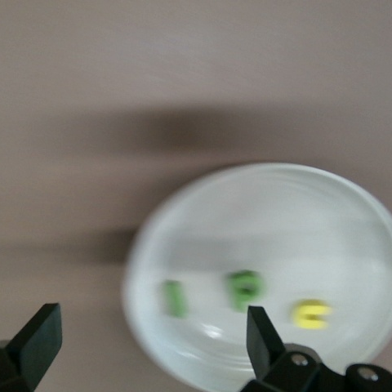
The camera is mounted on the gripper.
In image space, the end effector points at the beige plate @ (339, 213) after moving up.
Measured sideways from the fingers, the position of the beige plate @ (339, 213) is 125 mm to the right.
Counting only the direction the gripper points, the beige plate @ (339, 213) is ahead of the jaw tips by 62 mm.
